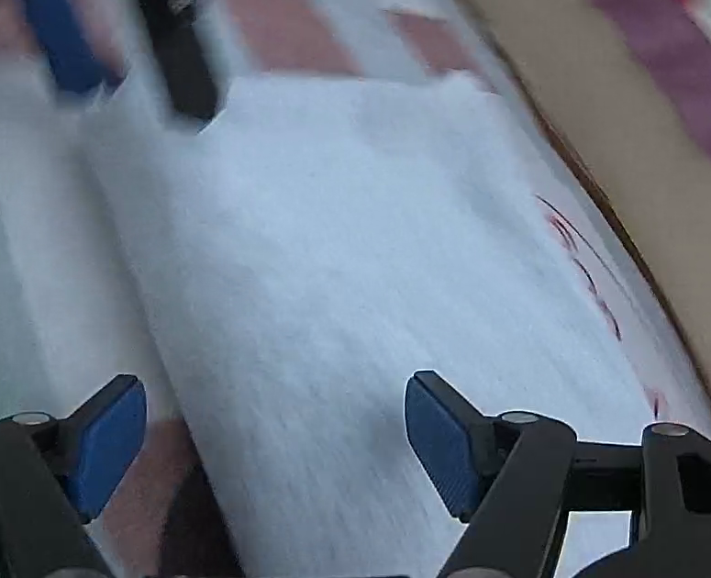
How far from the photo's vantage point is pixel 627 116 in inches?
16.40

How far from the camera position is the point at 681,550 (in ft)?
0.202

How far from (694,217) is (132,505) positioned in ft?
1.238

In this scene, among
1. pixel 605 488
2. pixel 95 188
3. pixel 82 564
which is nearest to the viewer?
pixel 82 564

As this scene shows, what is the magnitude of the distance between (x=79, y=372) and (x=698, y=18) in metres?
0.401

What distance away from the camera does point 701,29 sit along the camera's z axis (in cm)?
36.4

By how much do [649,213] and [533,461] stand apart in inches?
14.92

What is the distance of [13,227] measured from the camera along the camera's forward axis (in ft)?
0.578

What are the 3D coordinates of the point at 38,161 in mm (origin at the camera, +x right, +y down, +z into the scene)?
(-99, -39, 192)

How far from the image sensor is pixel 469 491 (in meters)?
0.102

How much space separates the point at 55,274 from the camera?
0.584ft

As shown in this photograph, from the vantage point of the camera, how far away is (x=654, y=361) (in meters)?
0.342

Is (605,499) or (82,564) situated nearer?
(82,564)

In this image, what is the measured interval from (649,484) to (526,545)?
22mm

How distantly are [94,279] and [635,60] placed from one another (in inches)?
14.73

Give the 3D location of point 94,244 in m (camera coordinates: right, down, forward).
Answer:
(-0.078, -0.013, 0.190)

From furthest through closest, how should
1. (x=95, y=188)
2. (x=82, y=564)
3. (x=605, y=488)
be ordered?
(x=95, y=188) → (x=605, y=488) → (x=82, y=564)

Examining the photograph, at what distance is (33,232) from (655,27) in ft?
1.280

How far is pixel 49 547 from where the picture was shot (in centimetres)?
6.0

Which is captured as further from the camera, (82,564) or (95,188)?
(95,188)

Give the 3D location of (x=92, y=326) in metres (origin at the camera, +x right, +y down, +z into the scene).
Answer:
(-0.073, 0.011, 0.177)

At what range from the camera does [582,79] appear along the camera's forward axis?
0.434 meters
